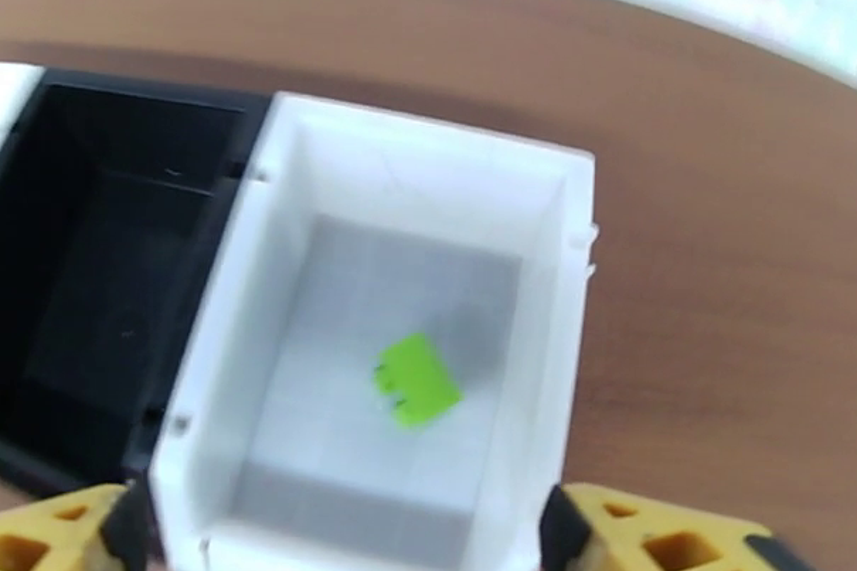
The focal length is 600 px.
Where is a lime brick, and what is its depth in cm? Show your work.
Position in the image: (417, 377)
Edges: (389, 397), (443, 364)
Size in pixels = √((443 − 389)² + (397 − 364)²) = 63 px
Actual size ≈ 2.3 cm
Depth = focal length × actual size ÷ size in pixels = 600 × 2.3 ÷ 63 = 21.9 cm
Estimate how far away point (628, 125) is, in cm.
30.3
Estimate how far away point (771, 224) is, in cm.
27.3
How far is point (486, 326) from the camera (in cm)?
25.6
